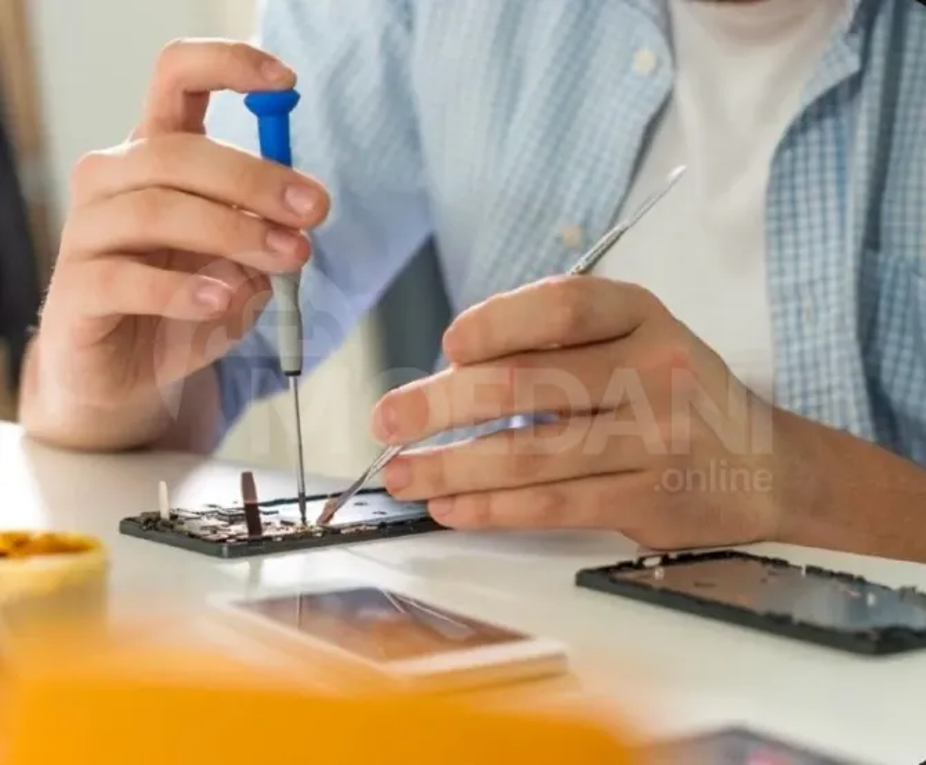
Q1. Along whichever side is longest, how long is the blue screwdriver? Answer in a sentence.
A1. That's around 16.5 centimeters.

Q2. how far apart the smartphone screen near (378,623) and the blue screwdriver near (282,285)
Tell me briefly.
A2. Estimated: 23.5 centimeters.

Q3. Depth to the blue screwdriver, please. Answer in a sentence.
A3. The blue screwdriver sits about 79.5 centimeters away.

